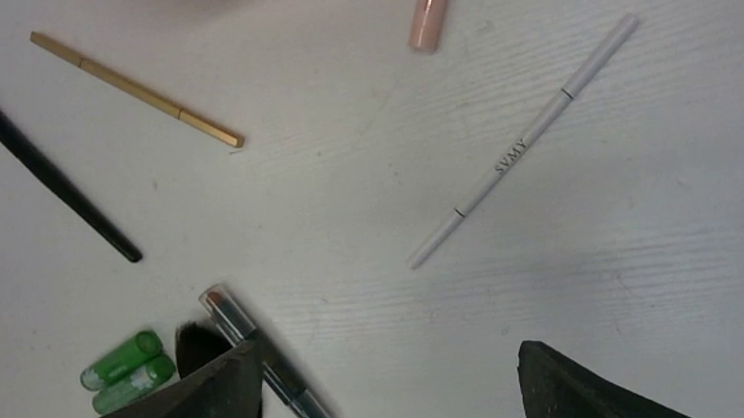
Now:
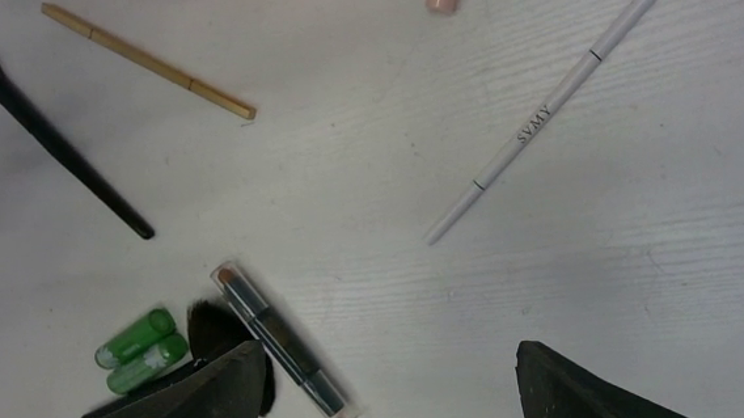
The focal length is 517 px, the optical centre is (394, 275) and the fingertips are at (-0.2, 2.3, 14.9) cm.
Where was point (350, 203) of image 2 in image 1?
[336, 229]
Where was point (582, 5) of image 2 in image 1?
[554, 47]
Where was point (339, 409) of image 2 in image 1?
out of view
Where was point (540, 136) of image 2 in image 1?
[516, 168]
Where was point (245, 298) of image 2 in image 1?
[233, 320]
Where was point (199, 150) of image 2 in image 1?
[188, 176]
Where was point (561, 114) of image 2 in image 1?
[536, 147]
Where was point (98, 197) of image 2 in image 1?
[86, 221]
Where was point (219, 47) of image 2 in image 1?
[208, 79]
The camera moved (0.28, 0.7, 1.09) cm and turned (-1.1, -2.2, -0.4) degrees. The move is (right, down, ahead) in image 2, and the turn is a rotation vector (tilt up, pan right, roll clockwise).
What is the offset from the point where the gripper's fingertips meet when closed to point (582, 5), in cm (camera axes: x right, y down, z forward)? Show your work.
Same point in image 1: (554, 47)
Lens distortion: small
With the camera's turn undone = (554, 47) rotated by (1.1, 2.2, 0.4) degrees = (579, 33)
Shift in y = 33 - 5 = 28 px
Pixels from centre = 33 - 275 = -242 px
Depth = (focal length * move down - pixels from centre * move ahead) / shift = (517 * 0.7 - (-242) * 1.09) / 28 = (361.9 - (-263.78)) / 28 = 625.68 / 28 = 22.3 cm
Right of the camera ≈ 8.3 cm
Down from the camera ≈ -11.7 cm
Offset = (right, down, depth) - fingertips = (8.3, -11.7, 22.3) - (-0.2, 2.3, 14.9) = (8.5, -14.0, 7.4) cm
Between the fingers? no
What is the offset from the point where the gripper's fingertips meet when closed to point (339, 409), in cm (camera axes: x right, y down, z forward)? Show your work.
Same point in image 1: out of view, so can't triangulate
Depth by eye ≈ 30.7 cm
Right of the camera = (x - centre x) * depth / focal length = (339 - 394) * 30.7 / 517 = -3.3 cm
Down from the camera = (y - centre y) * depth / focal length = (409 - 275) * 30.7 / 517 = 8.0 cm
Offset = (right, down, depth) - fingertips = (-3.3, 8.0, 30.7) - (-0.2, 2.3, 14.9) = (-3.1, 5.7, 15.8) cm
Between the fingers? no
